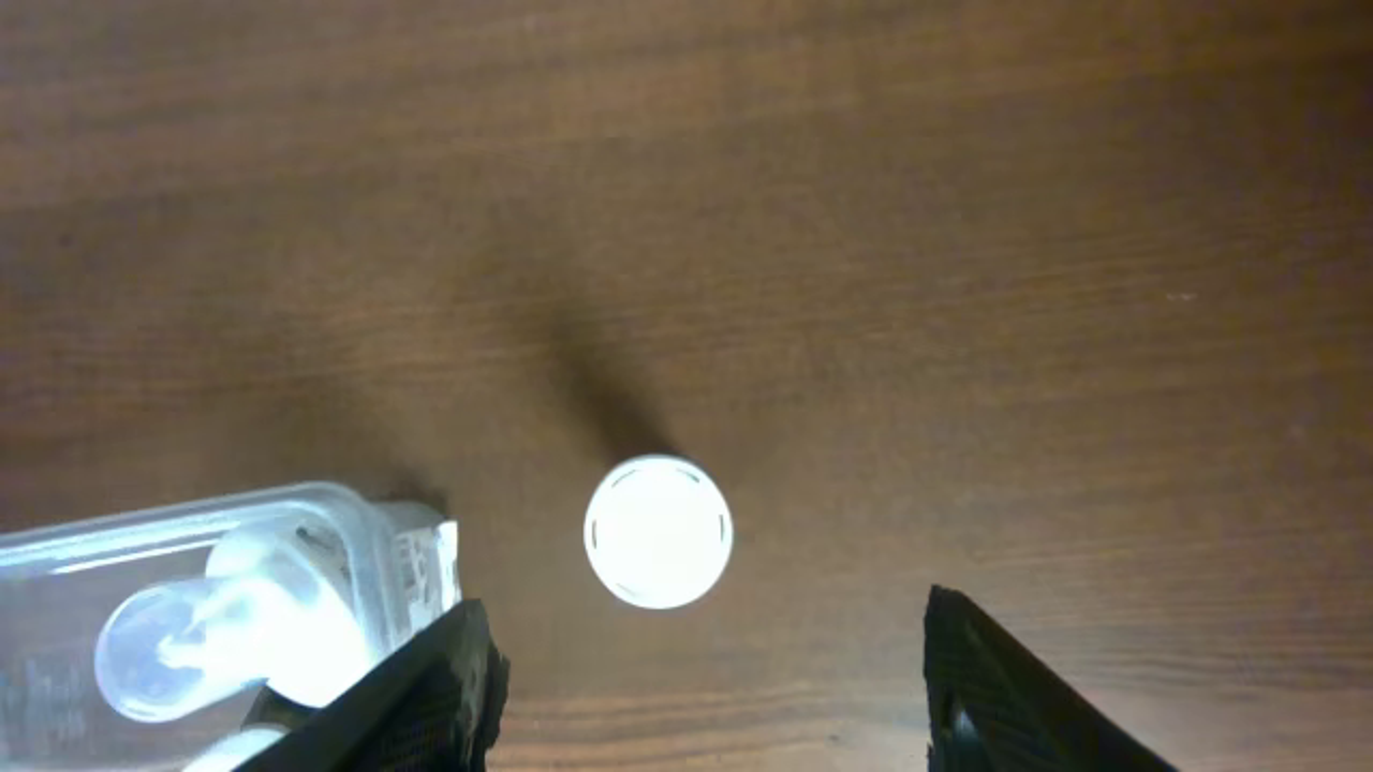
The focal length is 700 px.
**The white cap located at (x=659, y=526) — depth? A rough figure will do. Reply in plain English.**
Along the camera's viewing axis, the white cap located at (x=659, y=526) is 0.16 m out.

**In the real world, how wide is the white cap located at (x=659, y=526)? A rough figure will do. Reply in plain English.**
The width of the white cap located at (x=659, y=526) is 0.03 m.

